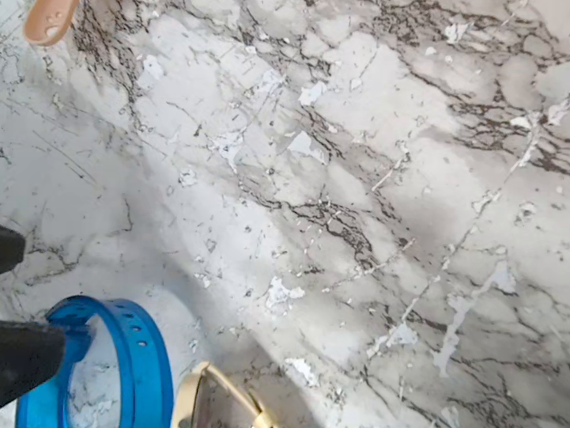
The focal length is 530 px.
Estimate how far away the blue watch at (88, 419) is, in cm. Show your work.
True size ≈ 4.9 cm
Edge pixels: (16, 419), (170, 421)
Apparent size = sqrt((170 - 16)^2 + (421 - 419)^2) = 154 px
Depth = focal length * true size / apparent size = 530 * 4.9 / 154 = 16.9 cm
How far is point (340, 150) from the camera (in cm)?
22.1
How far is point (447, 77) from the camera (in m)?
0.22
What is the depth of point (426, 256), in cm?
19.9
